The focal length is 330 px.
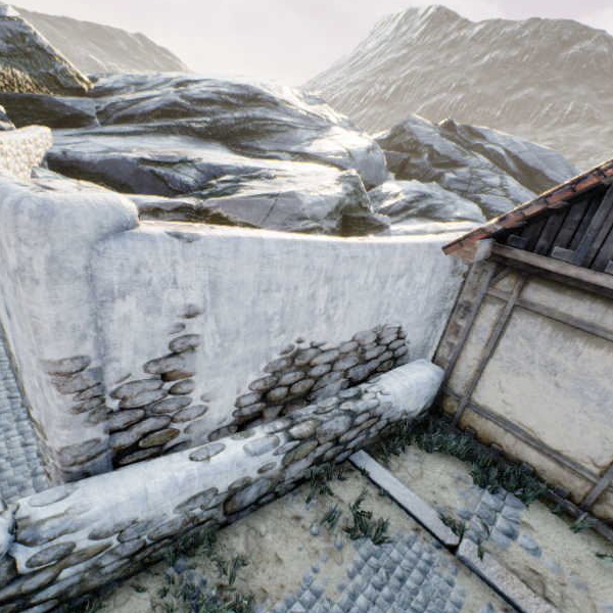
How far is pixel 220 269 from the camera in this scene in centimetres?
273

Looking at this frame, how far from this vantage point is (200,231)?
2.61 metres

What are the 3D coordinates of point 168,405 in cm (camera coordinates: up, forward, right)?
(-91, 302, -127)

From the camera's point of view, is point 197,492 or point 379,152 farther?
point 379,152

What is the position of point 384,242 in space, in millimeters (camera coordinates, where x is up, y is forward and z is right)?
(761, 3895, 936)

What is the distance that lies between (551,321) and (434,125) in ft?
72.4

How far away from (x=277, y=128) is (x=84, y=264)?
15.8 m

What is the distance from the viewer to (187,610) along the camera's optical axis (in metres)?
2.86

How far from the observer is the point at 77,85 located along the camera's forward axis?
1464cm

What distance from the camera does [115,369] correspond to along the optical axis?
2580 millimetres

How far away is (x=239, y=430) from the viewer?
374 cm

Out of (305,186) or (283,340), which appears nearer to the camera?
(283,340)

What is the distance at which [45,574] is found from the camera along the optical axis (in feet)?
8.02

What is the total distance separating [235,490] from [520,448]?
4.05m

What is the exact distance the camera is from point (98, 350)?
244 cm

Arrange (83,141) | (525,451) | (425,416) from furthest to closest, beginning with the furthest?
(83,141) → (425,416) → (525,451)

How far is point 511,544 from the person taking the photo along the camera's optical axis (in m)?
3.87

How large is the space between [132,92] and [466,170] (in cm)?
1784

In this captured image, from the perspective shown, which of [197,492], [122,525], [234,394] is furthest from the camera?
[234,394]

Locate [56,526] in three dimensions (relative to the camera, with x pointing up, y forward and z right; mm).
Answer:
(-1611, 2409, -1825)

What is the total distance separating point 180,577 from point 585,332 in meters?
5.06

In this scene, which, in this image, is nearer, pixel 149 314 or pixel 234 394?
pixel 149 314

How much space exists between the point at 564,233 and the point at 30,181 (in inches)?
196
